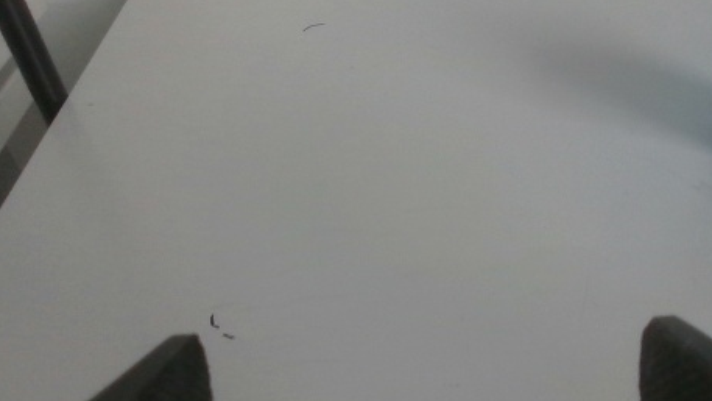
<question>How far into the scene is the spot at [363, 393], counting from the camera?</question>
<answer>25.9 centimetres</answer>
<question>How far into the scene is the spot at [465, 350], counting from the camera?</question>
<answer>26.7 centimetres</answer>
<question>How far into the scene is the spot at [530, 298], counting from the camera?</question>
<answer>28.2 centimetres</answer>
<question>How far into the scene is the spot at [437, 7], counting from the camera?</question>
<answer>49.2 centimetres</answer>
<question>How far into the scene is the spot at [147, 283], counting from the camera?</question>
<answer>31.9 centimetres</answer>
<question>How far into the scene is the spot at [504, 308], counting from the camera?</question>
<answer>28.1 centimetres</answer>
